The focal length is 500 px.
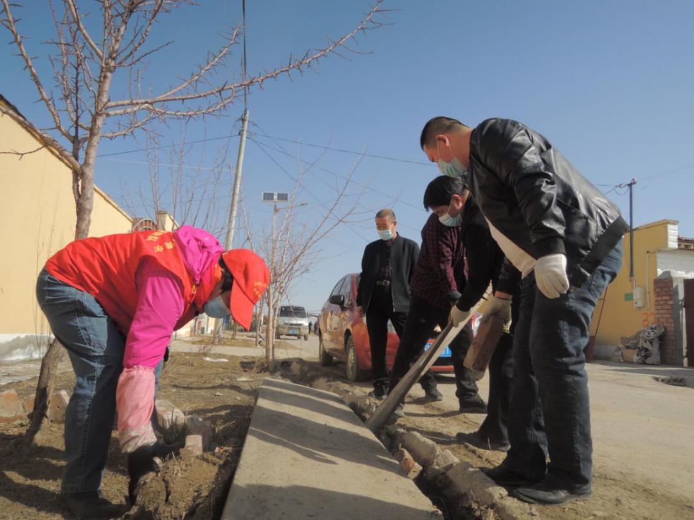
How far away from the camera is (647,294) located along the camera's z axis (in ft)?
49.3

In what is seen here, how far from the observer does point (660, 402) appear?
18.2ft

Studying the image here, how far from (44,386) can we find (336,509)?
74.9 inches

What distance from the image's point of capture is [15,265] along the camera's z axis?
21.1 ft

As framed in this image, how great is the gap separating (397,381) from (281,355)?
21.4 feet

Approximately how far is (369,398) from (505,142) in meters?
2.63

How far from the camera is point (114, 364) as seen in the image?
2.17 m

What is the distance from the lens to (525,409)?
85.5 inches

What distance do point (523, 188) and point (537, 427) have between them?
103 centimetres

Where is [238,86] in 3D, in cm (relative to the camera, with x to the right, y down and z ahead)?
(-71, -113, 327)

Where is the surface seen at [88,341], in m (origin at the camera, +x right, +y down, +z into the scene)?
(-1.10, 0.35, 2.13)

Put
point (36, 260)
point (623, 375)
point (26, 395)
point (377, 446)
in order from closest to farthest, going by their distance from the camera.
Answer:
point (377, 446) < point (26, 395) < point (36, 260) < point (623, 375)

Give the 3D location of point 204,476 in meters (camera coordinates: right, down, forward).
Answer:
(-0.58, 0.88, 2.03)

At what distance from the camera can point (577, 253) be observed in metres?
1.97

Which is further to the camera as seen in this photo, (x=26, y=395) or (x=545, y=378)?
(x=26, y=395)

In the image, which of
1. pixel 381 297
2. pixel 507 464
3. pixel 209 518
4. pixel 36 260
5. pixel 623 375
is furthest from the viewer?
pixel 623 375

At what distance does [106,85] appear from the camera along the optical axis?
2.96 m

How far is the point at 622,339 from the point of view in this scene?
1470cm

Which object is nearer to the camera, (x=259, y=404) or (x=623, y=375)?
(x=259, y=404)

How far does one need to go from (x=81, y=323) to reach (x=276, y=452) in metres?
1.02

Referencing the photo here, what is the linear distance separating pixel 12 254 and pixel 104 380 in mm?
5334

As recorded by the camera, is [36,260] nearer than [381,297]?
No

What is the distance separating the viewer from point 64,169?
7.45m
